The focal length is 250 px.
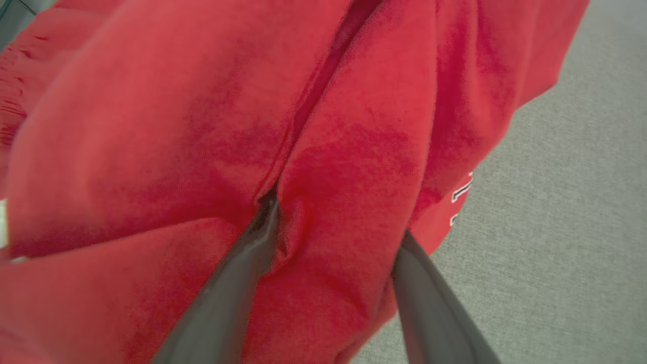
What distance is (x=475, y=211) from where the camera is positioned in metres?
0.137

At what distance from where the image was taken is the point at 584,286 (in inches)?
5.41

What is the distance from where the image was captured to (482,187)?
13.9 centimetres

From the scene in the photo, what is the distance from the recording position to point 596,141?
0.153 m

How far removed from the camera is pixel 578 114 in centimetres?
15.5

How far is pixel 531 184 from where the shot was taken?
14.3cm

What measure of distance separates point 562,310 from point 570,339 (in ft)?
0.060

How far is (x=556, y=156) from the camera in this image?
0.483 ft

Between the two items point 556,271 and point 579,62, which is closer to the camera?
point 556,271

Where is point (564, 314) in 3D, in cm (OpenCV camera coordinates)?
(14.1, 8.1, 13.5)

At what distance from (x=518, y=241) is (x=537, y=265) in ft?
0.058

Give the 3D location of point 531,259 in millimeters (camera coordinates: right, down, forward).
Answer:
(120, 48, 137)

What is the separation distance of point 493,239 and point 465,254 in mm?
19

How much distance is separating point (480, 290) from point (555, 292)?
4.9cm

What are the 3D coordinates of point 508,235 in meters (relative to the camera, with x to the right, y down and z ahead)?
(0.106, 0.034, 0.137)

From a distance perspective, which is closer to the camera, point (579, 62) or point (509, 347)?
point (509, 347)

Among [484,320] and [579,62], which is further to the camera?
[579,62]

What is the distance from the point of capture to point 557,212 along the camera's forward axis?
142 mm

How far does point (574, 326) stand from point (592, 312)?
15mm

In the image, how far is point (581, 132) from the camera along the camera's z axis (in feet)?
0.500

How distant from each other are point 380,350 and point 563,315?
0.111m
